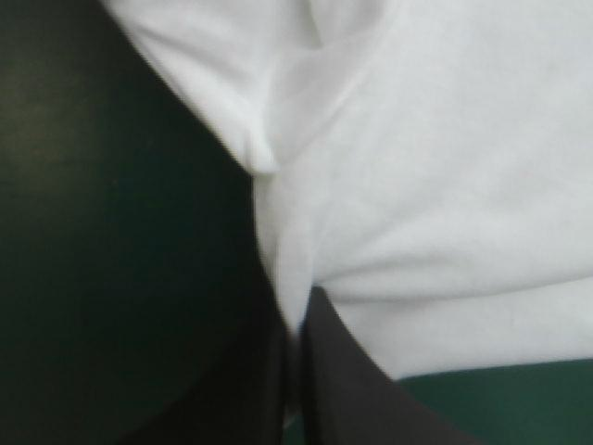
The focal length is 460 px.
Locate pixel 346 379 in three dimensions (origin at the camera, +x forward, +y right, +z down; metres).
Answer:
(0.075, 0.009, 0.030)

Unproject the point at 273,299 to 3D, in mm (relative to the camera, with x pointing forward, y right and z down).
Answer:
(105, -4, 23)

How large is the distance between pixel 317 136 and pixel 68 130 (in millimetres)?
52

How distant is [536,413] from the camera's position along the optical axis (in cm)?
13.0

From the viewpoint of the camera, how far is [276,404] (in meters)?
0.071

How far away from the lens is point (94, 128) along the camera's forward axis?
0.317 ft

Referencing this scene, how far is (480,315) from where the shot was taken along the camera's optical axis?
0.391 feet

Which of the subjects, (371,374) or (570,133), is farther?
(570,133)

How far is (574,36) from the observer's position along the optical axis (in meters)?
0.101

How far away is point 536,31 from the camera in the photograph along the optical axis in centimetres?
10.0

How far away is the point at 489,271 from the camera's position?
113 millimetres

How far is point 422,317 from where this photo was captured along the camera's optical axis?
11.8 centimetres

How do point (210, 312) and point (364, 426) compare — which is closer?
point (364, 426)

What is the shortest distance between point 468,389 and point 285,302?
0.200 feet

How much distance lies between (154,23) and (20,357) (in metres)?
0.087

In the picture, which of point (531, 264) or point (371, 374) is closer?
point (371, 374)

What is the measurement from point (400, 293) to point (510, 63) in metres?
0.058

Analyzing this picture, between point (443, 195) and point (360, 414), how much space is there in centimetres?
5.9

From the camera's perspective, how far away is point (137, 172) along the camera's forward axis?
100mm

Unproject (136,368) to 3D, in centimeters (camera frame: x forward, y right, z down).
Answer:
(11.7, -3.9, 4.3)

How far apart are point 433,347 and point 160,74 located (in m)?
0.093
